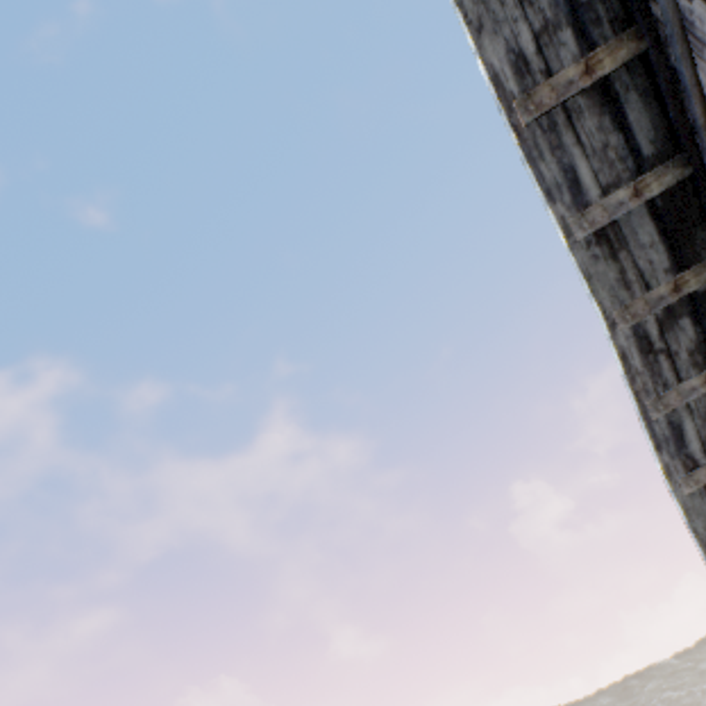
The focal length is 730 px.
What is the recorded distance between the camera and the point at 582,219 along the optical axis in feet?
11.4

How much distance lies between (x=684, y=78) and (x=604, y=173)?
0.46 metres

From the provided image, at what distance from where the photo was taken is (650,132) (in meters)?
3.44

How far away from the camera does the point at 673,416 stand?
369 cm

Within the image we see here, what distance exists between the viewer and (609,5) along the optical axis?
10.9 feet

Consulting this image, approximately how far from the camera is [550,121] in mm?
3410

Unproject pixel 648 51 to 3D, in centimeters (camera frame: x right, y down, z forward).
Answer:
(125, -122, 336)

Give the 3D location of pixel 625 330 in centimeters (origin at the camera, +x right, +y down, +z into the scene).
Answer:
(133, -7, 360)

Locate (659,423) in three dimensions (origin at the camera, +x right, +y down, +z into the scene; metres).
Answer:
(1.57, 0.39, 3.70)

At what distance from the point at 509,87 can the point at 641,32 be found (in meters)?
0.57

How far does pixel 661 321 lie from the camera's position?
11.8 feet

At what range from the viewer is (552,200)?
11.4 ft

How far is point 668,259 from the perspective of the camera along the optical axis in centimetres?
354

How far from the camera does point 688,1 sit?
9.82ft
